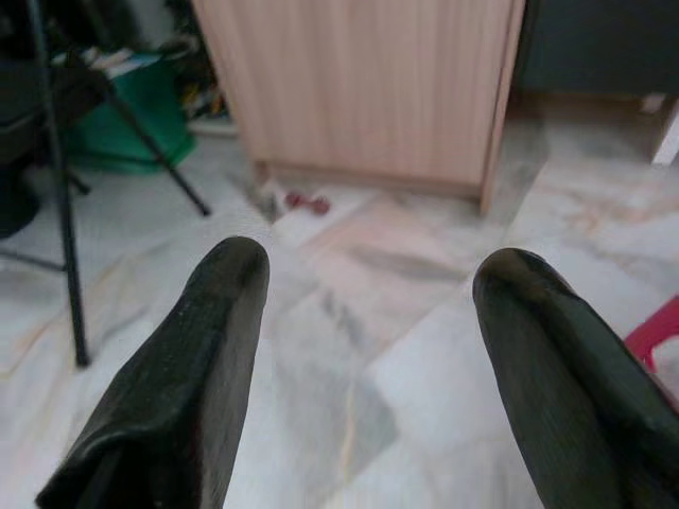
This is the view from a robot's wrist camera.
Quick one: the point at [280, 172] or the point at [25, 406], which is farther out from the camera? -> The point at [280, 172].
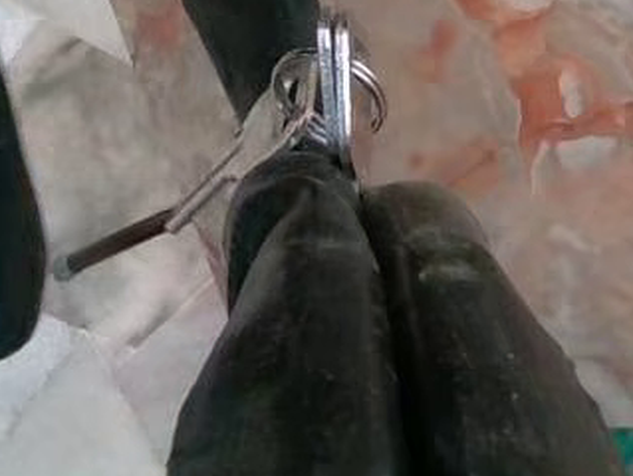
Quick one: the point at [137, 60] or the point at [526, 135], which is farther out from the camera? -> The point at [137, 60].
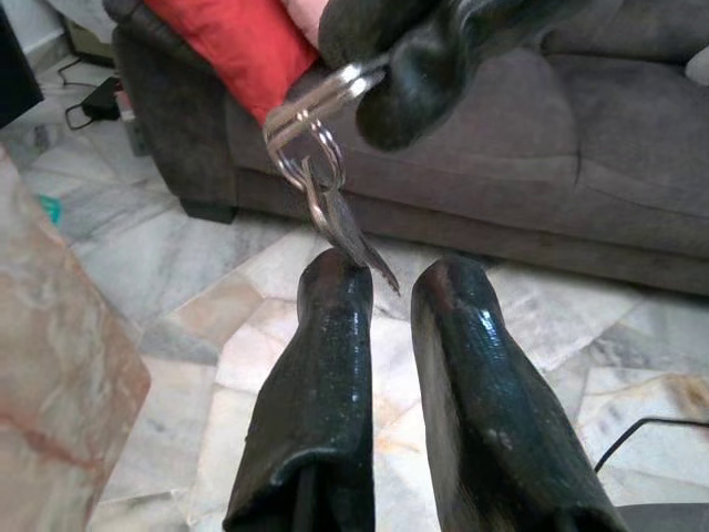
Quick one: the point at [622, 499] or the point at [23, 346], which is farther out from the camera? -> The point at [622, 499].
